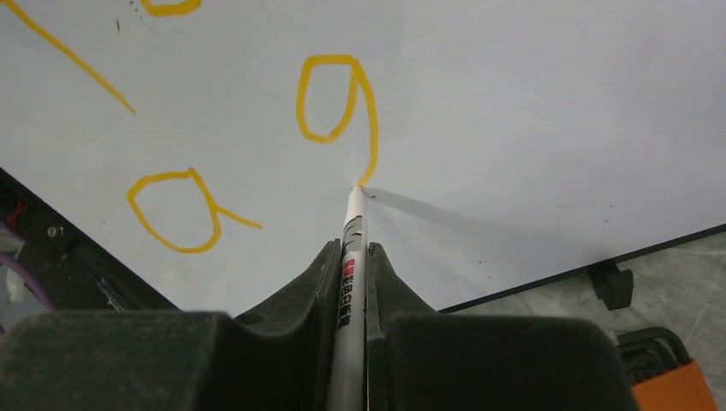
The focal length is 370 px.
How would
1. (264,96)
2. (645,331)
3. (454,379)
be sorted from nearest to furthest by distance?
(454,379) → (264,96) → (645,331)

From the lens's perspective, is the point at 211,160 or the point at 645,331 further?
the point at 645,331

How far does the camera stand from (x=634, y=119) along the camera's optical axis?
168 millimetres

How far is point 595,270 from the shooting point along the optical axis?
22.8 cm

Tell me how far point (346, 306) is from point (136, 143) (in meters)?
0.133

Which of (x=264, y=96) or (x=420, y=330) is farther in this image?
(x=264, y=96)

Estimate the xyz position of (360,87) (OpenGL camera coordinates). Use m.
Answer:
(-0.004, 0.049, -0.156)

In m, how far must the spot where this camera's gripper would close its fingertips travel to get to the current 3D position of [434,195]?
0.062

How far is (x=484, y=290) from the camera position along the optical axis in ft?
0.778

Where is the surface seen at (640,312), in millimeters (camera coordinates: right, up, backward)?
(177, -71, -240)

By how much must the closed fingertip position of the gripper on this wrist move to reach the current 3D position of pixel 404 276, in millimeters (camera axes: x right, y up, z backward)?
(27, -26, -78)

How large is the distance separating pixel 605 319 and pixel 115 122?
30.4 centimetres

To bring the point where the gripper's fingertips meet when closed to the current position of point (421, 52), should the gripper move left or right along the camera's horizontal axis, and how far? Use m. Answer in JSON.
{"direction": "right", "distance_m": 0.026}

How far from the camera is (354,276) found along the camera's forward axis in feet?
0.382

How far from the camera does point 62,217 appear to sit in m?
0.195

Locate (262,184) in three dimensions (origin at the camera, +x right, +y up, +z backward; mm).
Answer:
(-53, 9, -185)

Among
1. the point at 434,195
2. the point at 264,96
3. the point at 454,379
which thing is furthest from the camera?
the point at 434,195

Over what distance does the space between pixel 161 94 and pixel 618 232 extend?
24.4 centimetres

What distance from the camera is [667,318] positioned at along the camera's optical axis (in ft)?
0.775

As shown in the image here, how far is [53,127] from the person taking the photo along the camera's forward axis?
0.164 meters

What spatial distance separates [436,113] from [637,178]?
0.113 m

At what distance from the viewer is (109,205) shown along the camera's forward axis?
19.0cm

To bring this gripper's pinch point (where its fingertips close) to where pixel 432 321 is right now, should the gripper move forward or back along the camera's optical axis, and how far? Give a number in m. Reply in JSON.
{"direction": "back", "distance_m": 0.115}

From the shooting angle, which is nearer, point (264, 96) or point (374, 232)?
point (264, 96)

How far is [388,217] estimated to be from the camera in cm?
19.9

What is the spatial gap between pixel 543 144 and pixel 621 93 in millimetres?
37

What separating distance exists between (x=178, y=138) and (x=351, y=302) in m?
0.119
